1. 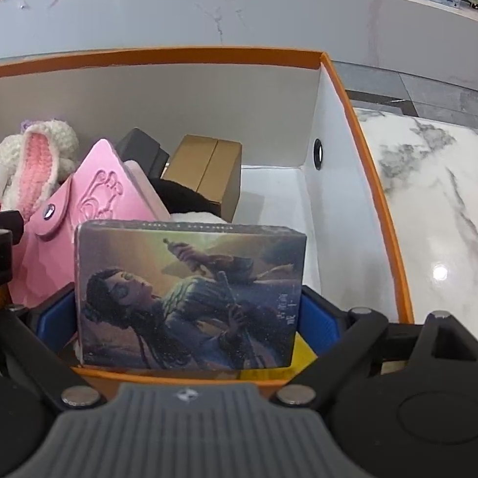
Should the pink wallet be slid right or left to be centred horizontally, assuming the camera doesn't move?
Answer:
right
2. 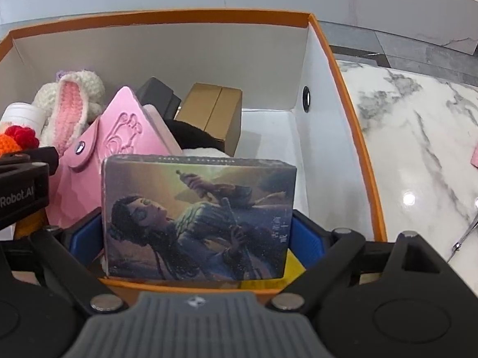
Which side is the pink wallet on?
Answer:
left
